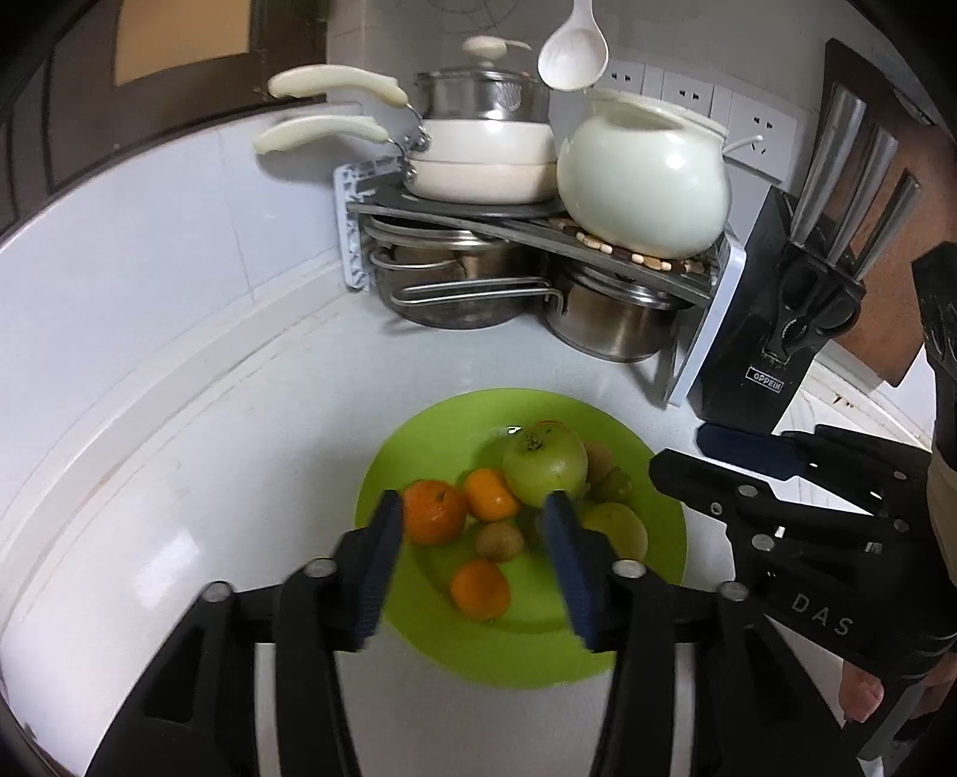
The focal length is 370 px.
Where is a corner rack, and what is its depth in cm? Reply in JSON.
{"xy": [538, 226], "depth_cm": 29.2}
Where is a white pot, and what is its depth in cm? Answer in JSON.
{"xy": [647, 186], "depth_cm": 20.6}
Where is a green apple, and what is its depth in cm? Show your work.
Location: (544, 463)
Opposite edges: (502, 473), (587, 453)
Span in pixels = sqrt((587 - 502)**2 + (473 - 453)**2) = 87 px
Real span ~ 5.0 cm
Depth = focal length * real span / span in pixels = 370 * 5.0 / 87 = 21.3 cm
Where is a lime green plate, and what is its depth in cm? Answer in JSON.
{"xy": [418, 454], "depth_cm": 25.8}
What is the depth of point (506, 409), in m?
0.291
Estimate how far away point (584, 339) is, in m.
0.362
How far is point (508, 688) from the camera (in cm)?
14.7
